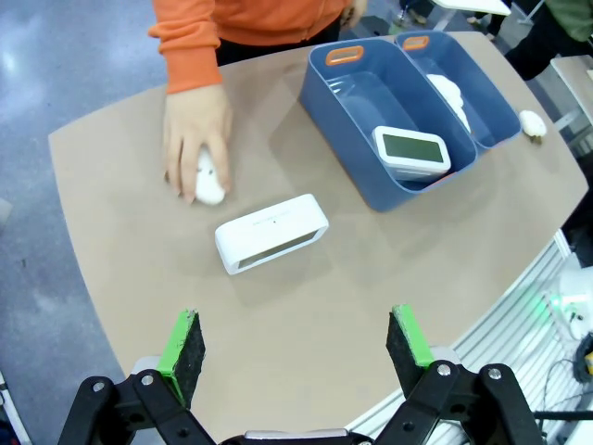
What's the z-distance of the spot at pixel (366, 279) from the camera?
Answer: I'd say 0.473 m.
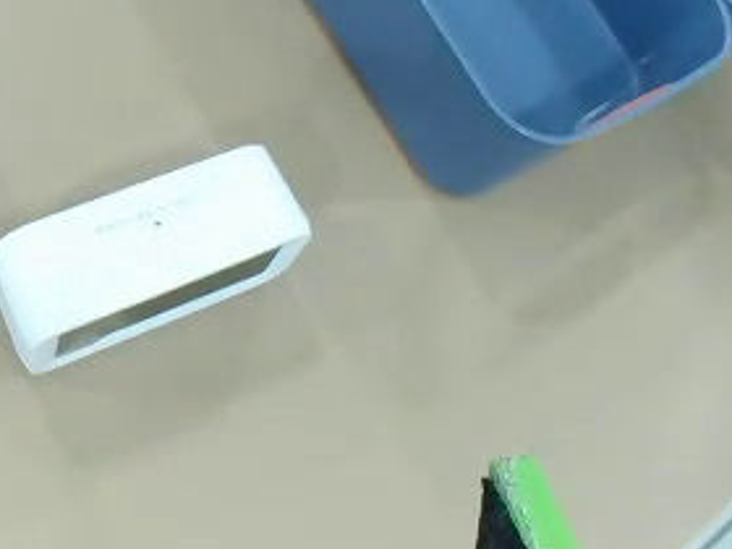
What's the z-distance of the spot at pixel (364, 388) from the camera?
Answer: I'd say 0.474 m.
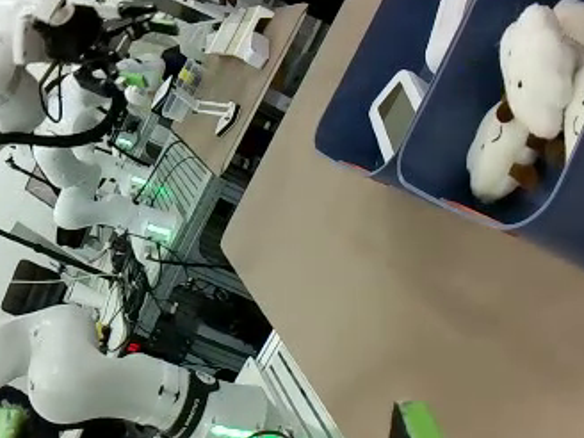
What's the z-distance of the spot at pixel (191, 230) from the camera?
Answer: I'd say 2.010 m.
